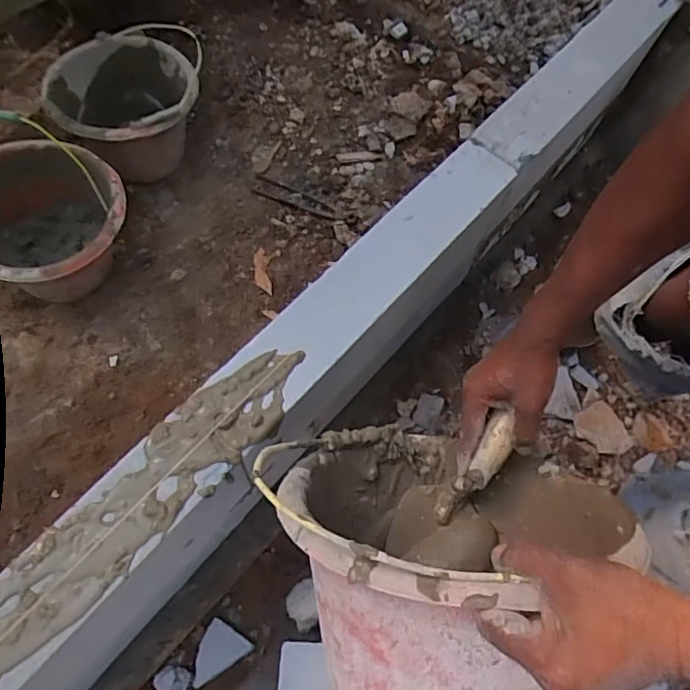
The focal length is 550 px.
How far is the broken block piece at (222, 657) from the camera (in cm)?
94.7
